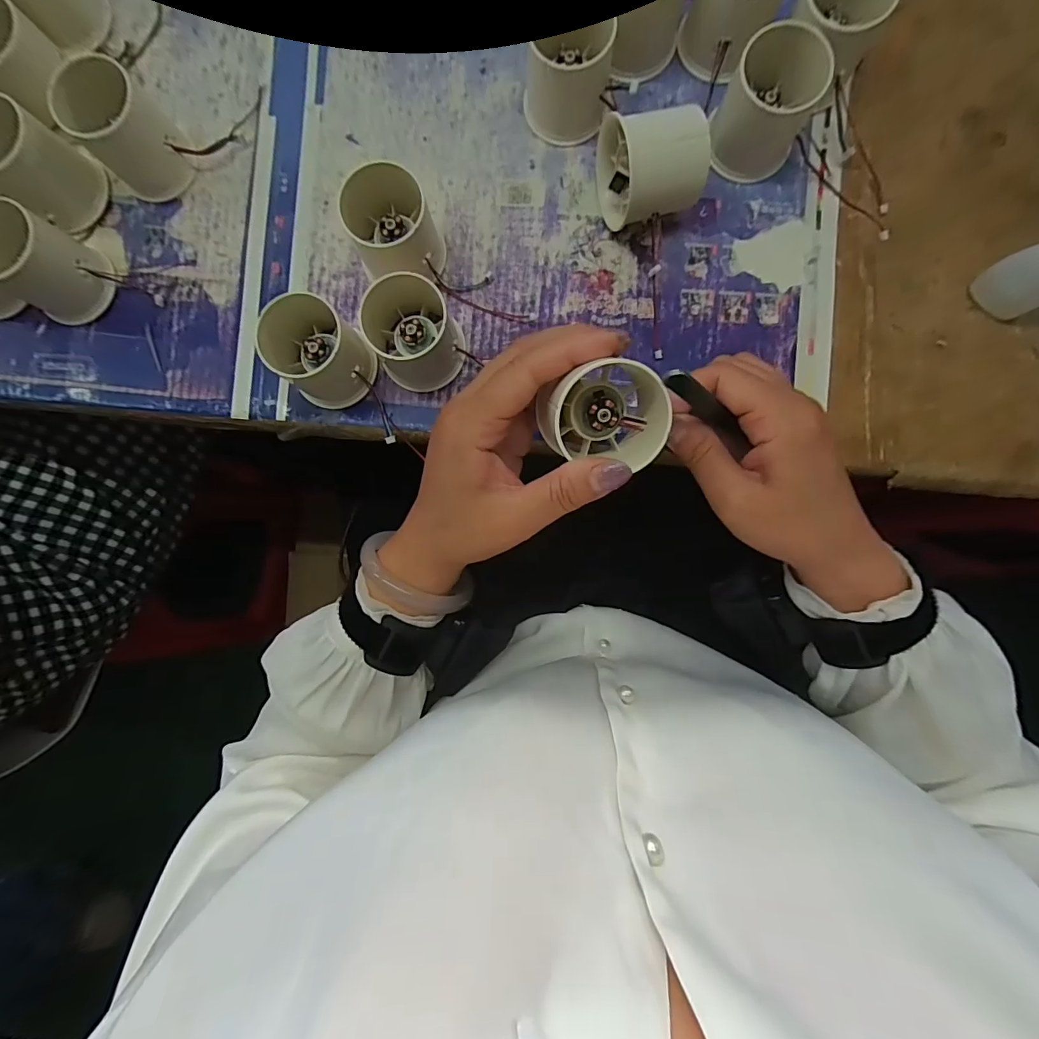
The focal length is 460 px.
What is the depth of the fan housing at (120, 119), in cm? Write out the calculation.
Opposite edges: (61, 66), (186, 190)
Real span ≈ 11.3 cm
Apparent span = sqrt((186 - 61)^2 + (190 - 66)^2) = 176 px
Depth = focal length * real span / apparent span = 460 * 11.3 / 176 = 29.5 cm
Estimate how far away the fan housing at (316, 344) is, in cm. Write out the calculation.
Opposite edges: (266, 304), (362, 400)
Real span ≈ 8.5 cm
Apparent span = sqrt((362 - 266)^2 + (400 - 304)^2) = 136 px
Depth = focal length * real span / apparent span = 460 * 8.5 / 136 = 28.8 cm
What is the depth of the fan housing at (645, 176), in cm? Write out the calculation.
Opposite edges: (615, 112), (615, 232)
Real span ≈ 7.2 cm
Apparent span = 232 - 112 = 120 px
Depth = focal length * real span / apparent span = 460 * 7.2 / 120 = 27.6 cm
